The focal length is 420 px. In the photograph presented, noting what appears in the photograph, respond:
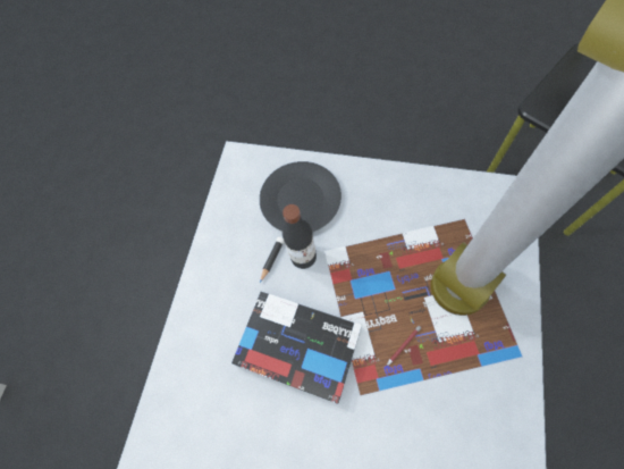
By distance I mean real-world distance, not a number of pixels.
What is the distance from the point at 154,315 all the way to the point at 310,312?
104.3 cm

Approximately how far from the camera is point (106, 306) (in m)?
1.718

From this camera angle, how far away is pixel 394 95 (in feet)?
6.654

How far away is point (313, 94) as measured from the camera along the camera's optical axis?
81.49 inches

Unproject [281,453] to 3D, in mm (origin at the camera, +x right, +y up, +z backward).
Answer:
(-56, -412, -802)

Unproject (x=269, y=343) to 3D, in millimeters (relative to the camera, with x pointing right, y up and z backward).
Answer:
(-86, -219, -851)

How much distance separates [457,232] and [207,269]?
57.8cm

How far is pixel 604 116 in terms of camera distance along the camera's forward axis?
0.337 metres

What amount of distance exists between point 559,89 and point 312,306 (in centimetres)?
118.5

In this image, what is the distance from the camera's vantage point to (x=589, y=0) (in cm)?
217.9

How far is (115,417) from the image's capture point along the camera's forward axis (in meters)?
1.549

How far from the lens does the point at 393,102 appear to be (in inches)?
79.22

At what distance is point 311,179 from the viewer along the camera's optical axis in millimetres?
1026

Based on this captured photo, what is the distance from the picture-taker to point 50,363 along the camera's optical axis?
5.392 ft

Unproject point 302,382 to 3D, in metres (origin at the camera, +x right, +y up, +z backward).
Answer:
(-0.018, -0.284, -0.818)
